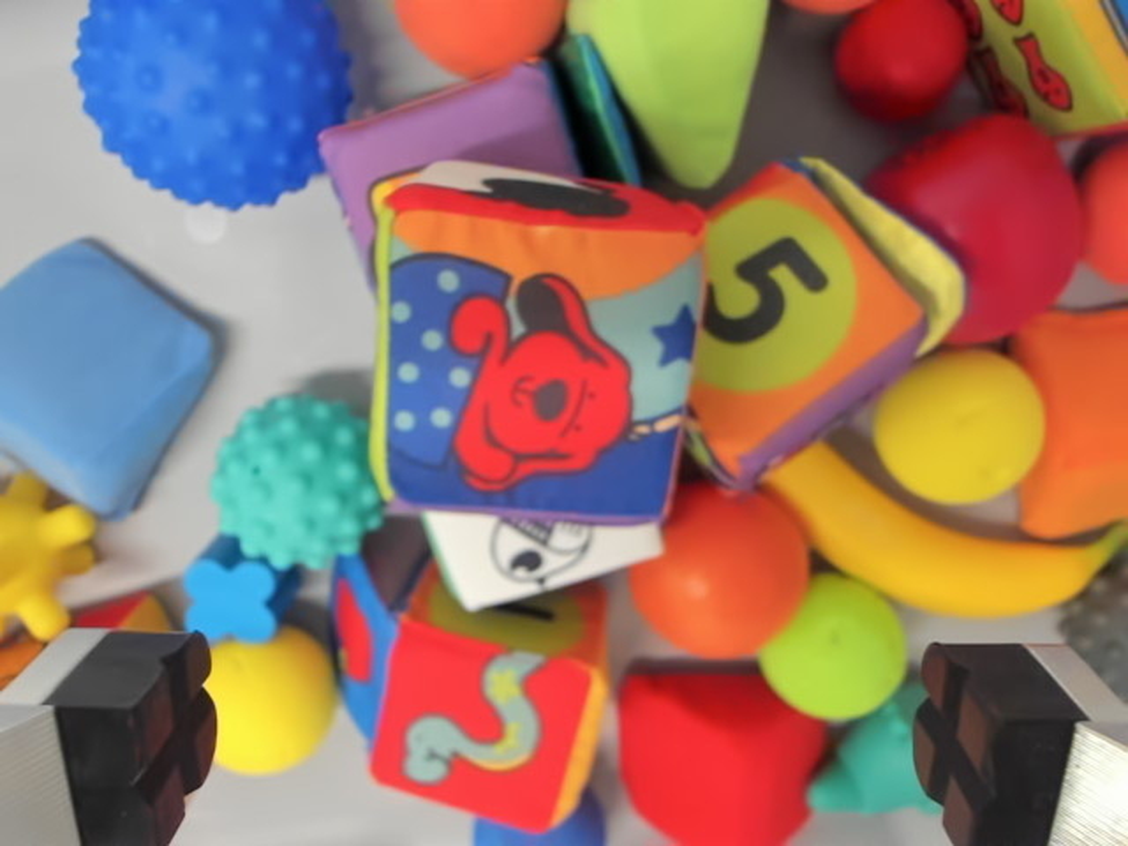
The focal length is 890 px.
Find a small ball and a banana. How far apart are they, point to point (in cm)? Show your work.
Small ball: at (961, 423), depth ~ 33.1 cm
Banana: at (935, 568), depth ~ 37.0 cm
Offset across the image ~ 6.0 cm
Depth offset = 37.0 - 33.1 = 3.9 cm
Distance = sqrt(offset across the image**2 + depth offset**2) = sqrt(6.0**2 + 3.9**2) = 7.2 cm
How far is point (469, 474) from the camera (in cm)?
22.8
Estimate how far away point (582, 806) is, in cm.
40.7
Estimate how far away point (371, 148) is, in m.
0.28
